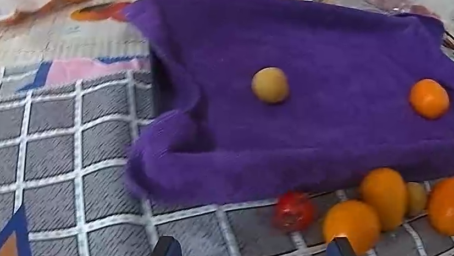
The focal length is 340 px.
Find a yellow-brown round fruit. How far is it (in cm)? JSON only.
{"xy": [270, 87], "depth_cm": 24.5}
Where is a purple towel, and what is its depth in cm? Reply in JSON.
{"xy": [347, 120], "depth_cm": 26.9}
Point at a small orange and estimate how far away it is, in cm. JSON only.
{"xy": [429, 97], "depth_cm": 28.5}
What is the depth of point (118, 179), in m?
0.19
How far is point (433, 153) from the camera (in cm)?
23.0
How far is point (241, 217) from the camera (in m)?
0.20
